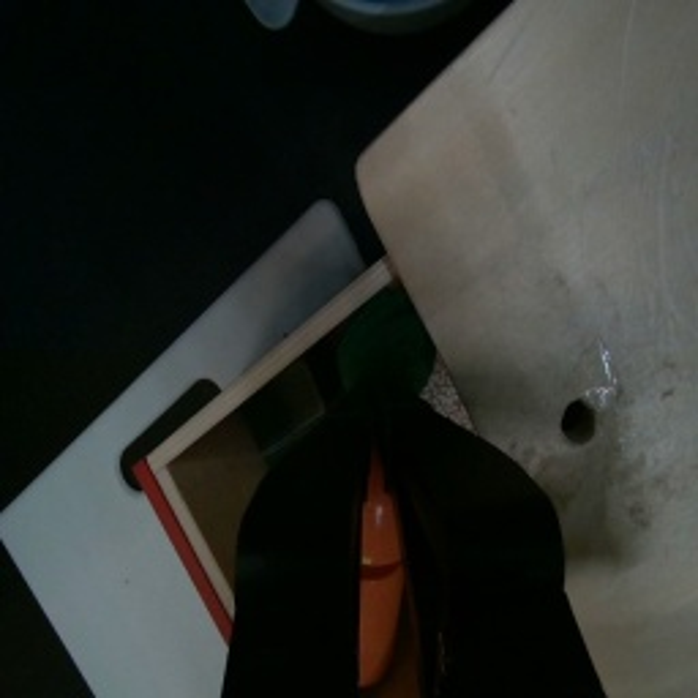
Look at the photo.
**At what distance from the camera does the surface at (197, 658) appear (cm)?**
27.0 cm.

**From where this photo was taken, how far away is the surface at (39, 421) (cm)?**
26.6 cm.

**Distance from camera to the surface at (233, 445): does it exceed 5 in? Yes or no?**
Yes.

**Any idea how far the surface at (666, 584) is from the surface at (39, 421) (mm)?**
320 mm.

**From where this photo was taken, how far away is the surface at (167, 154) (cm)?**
22.6 cm.

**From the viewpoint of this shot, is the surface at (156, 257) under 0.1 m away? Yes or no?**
No.

